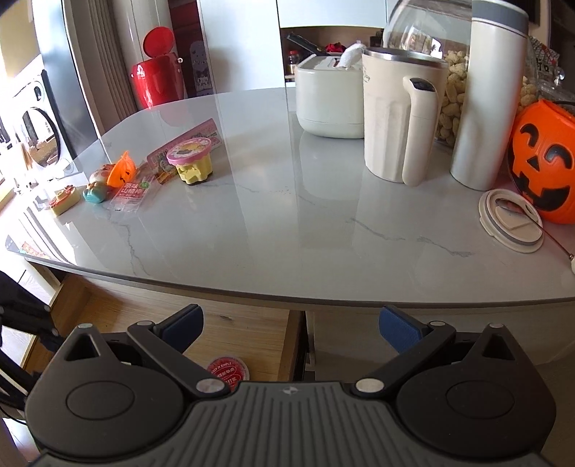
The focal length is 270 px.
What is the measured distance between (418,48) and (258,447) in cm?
37.0

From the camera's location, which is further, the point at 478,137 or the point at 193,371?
the point at 478,137

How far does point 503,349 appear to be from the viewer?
0.06 metres

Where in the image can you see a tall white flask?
(493, 92)

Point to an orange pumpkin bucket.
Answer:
(548,161)

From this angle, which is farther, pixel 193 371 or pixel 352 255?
pixel 352 255

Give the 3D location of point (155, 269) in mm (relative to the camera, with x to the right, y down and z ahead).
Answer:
(-110, 28, 208)

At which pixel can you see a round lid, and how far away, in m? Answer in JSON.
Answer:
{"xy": [510, 222], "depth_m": 0.182}

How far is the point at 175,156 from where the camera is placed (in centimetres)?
27.0

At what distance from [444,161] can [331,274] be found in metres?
0.21

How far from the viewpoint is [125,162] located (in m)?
0.32

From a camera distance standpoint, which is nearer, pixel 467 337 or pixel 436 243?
pixel 467 337

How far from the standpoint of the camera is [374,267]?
186 mm

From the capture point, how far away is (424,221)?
0.695 feet

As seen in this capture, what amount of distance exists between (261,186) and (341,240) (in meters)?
0.11

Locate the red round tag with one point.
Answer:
(227,371)

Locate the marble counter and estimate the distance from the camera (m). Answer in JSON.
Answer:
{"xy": [287, 215], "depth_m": 0.235}

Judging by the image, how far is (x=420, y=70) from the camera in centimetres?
16.4

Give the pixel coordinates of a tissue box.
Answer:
(330,95)

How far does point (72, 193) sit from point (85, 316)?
210mm

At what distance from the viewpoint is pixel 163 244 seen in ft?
0.75

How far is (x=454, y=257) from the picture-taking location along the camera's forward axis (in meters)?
0.18

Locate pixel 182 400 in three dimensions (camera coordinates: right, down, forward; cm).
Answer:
(-2.4, 3.7, 5.0)
